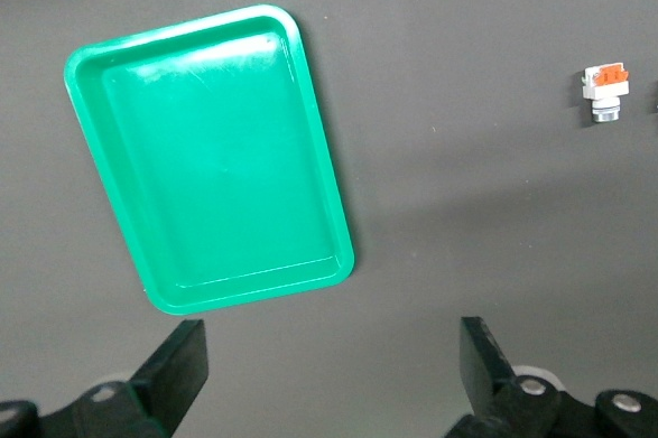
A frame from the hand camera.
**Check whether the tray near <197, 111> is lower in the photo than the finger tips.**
no

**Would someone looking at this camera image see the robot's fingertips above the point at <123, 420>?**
yes

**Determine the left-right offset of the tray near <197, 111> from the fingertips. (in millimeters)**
left by 182 millimeters

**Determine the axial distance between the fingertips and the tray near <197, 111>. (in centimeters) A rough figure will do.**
35 centimeters

